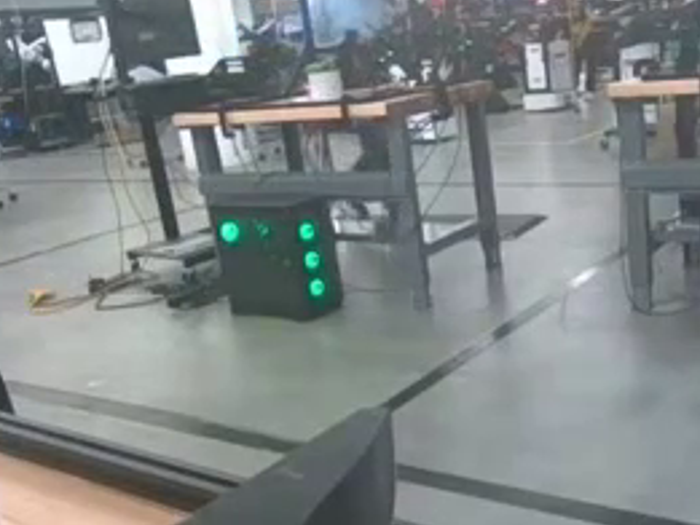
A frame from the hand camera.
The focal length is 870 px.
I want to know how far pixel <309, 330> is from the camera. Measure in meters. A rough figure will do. The depth is 3.3 m.
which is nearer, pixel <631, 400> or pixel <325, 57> It looks like pixel <631, 400> is nearer.
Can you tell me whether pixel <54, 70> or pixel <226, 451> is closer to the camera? Pixel <226, 451> is closer to the camera.
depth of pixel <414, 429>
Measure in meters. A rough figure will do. Roughly 2.4 m from the viewpoint.
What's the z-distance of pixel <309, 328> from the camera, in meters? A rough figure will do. It's 3.3 m away.
